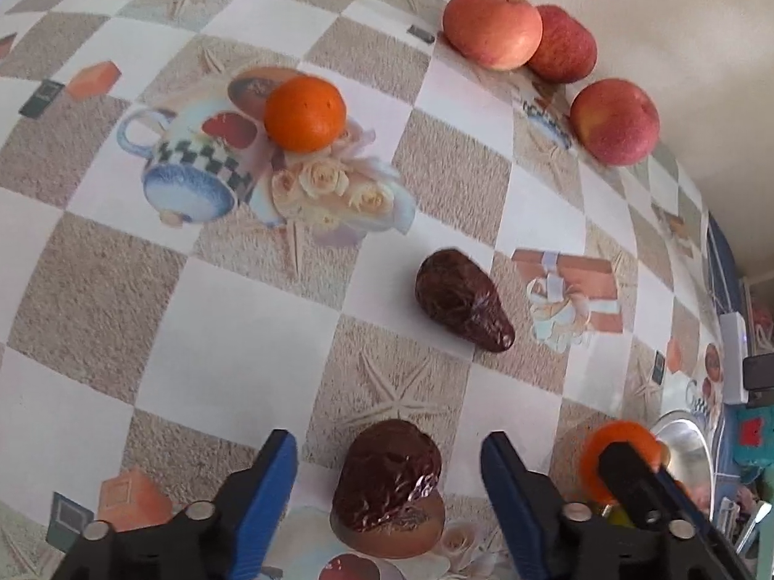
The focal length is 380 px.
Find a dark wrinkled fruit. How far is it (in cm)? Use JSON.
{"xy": [453, 290], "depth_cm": 14.3}
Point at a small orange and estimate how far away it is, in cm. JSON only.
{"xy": [306, 110], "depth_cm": 13.0}
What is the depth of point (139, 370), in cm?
11.8
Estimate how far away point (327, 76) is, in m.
0.165
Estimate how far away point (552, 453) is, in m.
0.188
